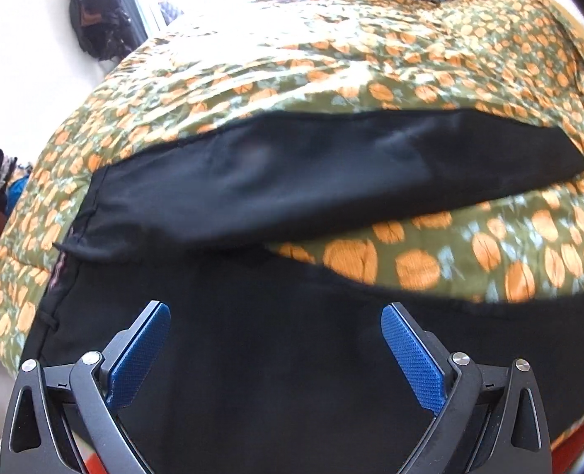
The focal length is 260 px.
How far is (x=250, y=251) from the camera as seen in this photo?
20.1 centimetres

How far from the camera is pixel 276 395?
14.6 centimetres

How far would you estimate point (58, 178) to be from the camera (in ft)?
1.118

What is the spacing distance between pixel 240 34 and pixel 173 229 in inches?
28.36

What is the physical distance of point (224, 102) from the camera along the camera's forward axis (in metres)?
0.343

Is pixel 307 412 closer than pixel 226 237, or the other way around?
pixel 307 412

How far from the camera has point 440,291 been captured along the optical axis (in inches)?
6.97

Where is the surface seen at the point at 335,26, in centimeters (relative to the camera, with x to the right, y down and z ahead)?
(14.3, -62.2, 55.9)

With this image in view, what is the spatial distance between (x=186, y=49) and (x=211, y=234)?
758 mm

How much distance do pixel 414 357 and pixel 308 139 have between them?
241 millimetres

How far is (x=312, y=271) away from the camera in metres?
0.188

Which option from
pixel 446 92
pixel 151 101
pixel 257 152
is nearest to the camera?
pixel 257 152

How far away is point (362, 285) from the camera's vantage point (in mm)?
178

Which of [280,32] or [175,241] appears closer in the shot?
[175,241]

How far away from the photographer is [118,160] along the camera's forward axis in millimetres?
314

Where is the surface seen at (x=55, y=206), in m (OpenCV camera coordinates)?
(-0.406, -0.051, 0.296)

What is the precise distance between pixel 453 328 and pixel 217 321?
17.8 centimetres

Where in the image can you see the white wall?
(22,46)
